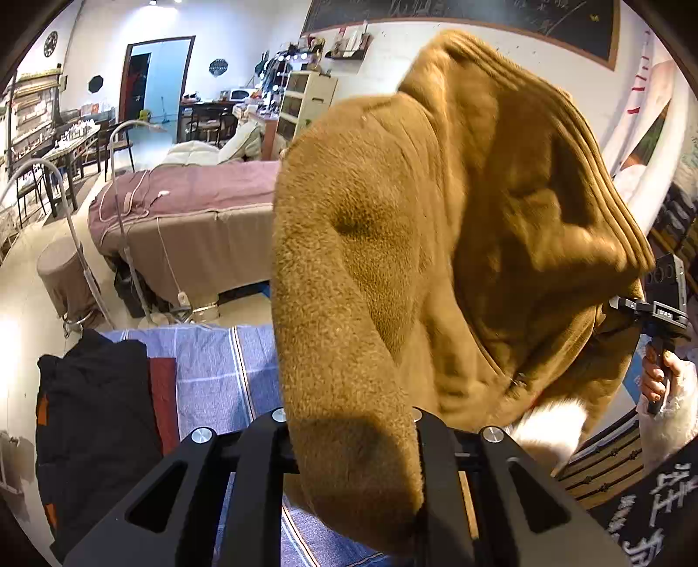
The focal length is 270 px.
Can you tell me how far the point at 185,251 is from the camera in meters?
1.033

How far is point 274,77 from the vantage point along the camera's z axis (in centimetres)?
269.6

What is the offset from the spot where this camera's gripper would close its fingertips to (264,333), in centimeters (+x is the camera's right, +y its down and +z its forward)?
(-20.7, 6.1, 50.2)

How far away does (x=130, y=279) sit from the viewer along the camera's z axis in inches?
39.24

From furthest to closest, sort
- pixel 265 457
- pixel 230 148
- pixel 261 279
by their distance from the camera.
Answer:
pixel 230 148 > pixel 261 279 > pixel 265 457

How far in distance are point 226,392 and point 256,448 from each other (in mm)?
510

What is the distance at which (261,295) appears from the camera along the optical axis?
62.32 inches

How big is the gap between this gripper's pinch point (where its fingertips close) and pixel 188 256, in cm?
119.4

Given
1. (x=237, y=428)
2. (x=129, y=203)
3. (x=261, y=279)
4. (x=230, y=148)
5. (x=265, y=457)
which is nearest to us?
(x=265, y=457)

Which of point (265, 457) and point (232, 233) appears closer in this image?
point (265, 457)

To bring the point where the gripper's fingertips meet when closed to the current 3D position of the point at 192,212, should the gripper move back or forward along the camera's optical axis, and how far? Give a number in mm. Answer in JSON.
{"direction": "forward", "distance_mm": 837}

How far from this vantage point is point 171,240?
95.7cm

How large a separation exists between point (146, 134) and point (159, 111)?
0.535 meters

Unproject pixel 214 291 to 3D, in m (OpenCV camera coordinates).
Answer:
(-0.691, -0.017, 1.265)

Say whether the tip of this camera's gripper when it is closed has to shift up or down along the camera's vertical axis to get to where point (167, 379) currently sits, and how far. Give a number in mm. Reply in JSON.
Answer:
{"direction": "down", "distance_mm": 131}

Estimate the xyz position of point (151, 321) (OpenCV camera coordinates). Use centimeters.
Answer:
(-107.2, 14.7, 116.9)

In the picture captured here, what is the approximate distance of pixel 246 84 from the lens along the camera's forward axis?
3527 millimetres

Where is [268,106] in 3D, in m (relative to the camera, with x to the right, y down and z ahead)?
(-1.101, -2.575, 2.901)

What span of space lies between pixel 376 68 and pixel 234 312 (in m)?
2.128

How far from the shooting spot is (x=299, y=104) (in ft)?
6.931

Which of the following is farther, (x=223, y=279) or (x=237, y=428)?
(x=223, y=279)

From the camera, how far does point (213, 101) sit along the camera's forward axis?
128.93 inches

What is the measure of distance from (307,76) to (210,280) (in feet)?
6.877

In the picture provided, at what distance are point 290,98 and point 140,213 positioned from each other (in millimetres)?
2183

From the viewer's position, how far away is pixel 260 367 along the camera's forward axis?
56.1 centimetres

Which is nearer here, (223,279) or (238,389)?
(238,389)

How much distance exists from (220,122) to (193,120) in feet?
1.718
